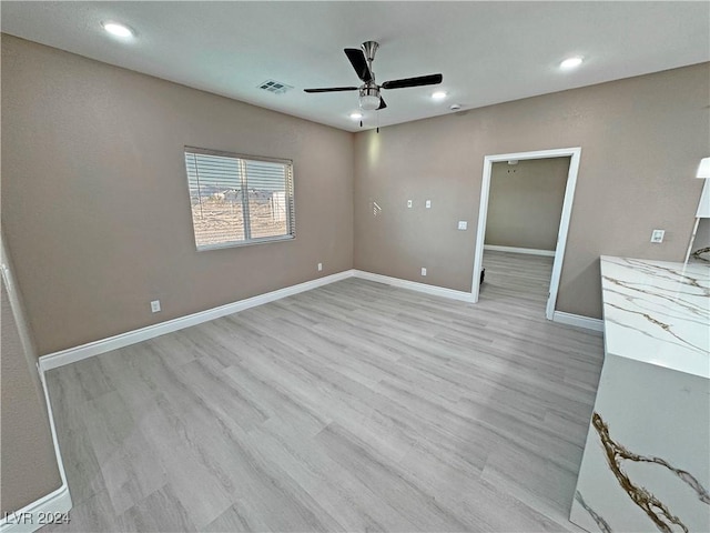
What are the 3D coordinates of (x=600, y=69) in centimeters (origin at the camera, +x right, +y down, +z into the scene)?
(227, -182, 259)

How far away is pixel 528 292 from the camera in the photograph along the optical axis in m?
4.64

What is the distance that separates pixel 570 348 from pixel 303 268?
144 inches

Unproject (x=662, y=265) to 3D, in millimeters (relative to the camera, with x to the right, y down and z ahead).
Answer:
(2975, -5, 2715)

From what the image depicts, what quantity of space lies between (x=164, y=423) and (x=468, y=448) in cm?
202

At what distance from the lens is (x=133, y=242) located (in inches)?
113

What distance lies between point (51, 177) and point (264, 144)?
2154 mm

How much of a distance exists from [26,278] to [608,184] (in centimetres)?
563

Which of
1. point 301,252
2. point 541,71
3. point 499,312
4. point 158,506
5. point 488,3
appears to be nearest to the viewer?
point 158,506

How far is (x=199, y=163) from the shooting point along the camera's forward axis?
3.26 m

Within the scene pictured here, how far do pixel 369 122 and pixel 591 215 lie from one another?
3.23m

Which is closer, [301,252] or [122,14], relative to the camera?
[122,14]

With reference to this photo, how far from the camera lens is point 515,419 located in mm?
1974

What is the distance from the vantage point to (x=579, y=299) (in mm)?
3383

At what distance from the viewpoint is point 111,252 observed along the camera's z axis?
109 inches

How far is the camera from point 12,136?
7.19 ft

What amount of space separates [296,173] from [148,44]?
86.9 inches

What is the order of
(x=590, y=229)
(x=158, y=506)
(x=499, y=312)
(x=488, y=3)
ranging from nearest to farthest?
(x=158, y=506) → (x=488, y=3) → (x=590, y=229) → (x=499, y=312)

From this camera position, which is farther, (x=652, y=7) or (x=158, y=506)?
(x=652, y=7)

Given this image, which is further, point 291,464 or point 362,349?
point 362,349

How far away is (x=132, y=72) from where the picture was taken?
2684 mm

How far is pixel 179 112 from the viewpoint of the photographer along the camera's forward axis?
9.92 ft

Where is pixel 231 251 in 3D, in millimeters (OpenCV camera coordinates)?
(-1632, -198, 3707)
